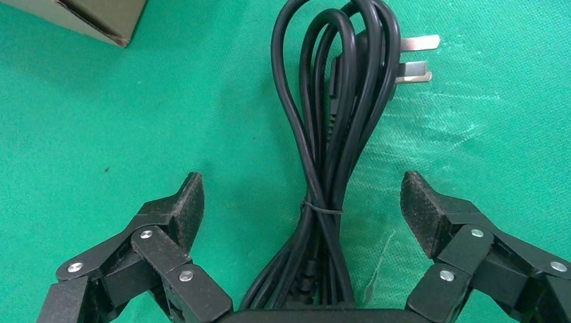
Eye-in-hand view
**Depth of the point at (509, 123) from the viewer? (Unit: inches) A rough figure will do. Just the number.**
6

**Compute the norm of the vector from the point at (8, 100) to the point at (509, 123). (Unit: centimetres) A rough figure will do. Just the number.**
30

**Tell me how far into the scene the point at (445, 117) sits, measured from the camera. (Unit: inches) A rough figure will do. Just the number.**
6

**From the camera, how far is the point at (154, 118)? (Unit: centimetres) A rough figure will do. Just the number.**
18

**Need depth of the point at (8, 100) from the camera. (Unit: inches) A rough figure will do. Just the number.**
8

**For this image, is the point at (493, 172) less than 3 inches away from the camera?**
No.

